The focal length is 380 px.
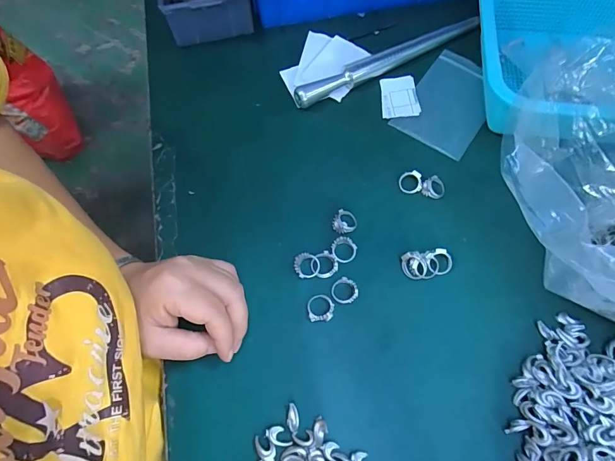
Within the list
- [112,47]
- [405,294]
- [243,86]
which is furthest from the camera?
[112,47]

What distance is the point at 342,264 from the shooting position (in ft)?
1.080

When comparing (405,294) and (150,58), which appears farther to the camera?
(150,58)

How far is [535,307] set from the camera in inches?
12.58

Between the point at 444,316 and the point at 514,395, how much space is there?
7.5cm

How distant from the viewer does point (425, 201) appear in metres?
0.354

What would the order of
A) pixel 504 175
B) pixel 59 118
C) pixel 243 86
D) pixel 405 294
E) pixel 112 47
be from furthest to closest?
pixel 112 47 → pixel 59 118 → pixel 243 86 → pixel 405 294 → pixel 504 175

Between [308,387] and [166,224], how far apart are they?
191 mm

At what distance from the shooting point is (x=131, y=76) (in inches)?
56.75

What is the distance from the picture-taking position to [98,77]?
152.4 centimetres

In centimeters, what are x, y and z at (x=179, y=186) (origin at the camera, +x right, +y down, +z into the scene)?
(-12.4, -4.2, 36.4)

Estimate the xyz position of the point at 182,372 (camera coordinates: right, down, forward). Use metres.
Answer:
(-0.100, 0.114, 0.301)

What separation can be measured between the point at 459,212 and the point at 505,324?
10.4 centimetres

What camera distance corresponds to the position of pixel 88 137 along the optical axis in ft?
4.283

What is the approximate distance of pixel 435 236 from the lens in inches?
13.44

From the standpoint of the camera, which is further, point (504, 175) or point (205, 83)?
point (205, 83)

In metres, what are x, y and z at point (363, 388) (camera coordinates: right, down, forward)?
(0.044, 0.124, 0.296)

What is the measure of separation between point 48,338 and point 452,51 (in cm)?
44.6

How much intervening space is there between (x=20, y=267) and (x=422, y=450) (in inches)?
11.19

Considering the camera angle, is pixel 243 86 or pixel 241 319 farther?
pixel 243 86

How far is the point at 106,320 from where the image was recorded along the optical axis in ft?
0.705

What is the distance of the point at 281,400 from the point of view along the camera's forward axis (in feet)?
0.952

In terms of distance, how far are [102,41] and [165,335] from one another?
1757 millimetres
